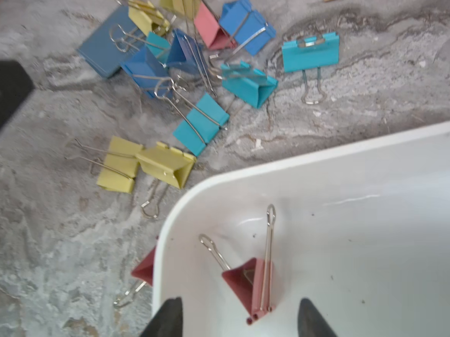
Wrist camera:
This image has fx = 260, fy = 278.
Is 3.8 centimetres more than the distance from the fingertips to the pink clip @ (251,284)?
no
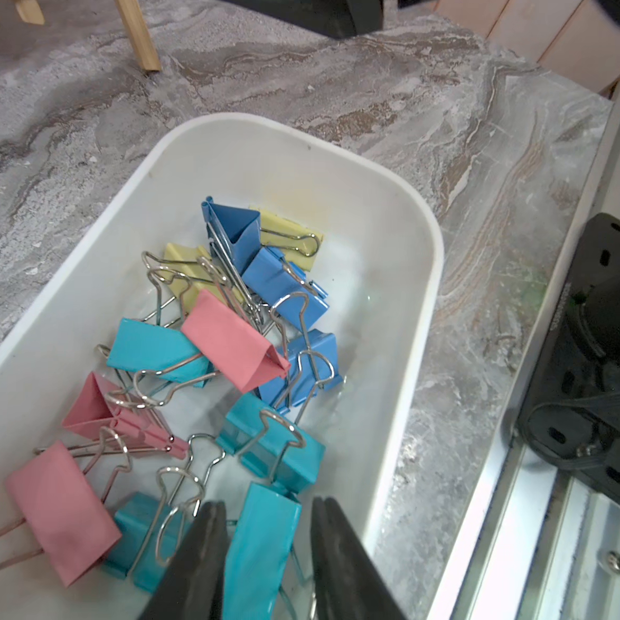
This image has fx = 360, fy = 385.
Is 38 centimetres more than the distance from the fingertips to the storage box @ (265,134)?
yes
